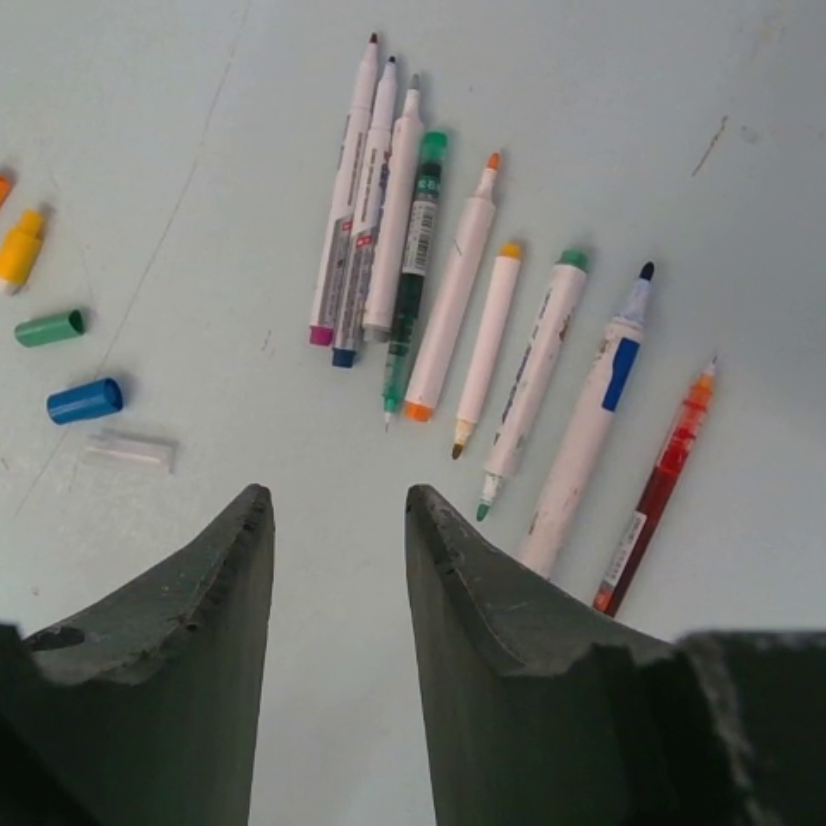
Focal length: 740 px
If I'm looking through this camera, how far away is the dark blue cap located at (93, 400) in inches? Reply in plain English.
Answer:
The camera is 13.0 inches from the dark blue cap located at (93, 400).
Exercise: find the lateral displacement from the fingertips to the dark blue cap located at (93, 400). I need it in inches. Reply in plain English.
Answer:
It's 4.3 inches left.
